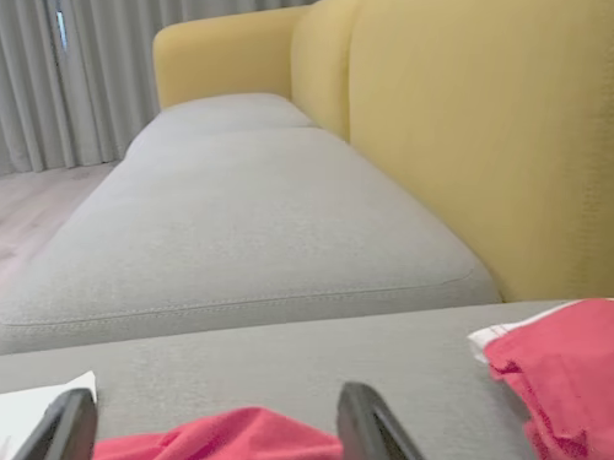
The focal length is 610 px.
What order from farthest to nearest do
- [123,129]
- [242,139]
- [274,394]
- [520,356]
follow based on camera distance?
[123,129]
[242,139]
[274,394]
[520,356]

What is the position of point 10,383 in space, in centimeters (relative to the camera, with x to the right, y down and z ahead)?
(-19.0, 9.6, 35.9)

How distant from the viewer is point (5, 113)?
3505 mm

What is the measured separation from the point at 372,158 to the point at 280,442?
1.137m

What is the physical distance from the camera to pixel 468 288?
2.070 ft

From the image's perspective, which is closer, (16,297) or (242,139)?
(16,297)

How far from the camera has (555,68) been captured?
60.6 centimetres

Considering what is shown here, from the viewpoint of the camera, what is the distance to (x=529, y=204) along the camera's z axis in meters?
0.642

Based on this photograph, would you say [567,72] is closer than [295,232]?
Yes

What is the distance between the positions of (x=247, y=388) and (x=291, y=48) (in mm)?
2470

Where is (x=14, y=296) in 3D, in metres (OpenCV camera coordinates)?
(-0.318, 0.067, 0.625)

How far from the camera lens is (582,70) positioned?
57.5cm

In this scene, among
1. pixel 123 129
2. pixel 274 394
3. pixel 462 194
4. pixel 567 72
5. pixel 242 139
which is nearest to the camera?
pixel 274 394

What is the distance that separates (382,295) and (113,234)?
0.345 metres

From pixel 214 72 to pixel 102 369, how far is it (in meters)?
2.500

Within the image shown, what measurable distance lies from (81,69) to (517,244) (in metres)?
3.333

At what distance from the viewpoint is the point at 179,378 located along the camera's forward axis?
1.165ft

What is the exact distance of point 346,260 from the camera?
0.641m

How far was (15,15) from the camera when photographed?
11.150 ft

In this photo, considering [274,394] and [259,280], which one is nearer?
[274,394]

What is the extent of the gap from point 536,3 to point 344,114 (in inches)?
40.93

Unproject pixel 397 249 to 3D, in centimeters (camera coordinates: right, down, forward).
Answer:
(9.3, 2.3, 66.6)

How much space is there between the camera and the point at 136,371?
0.369 m
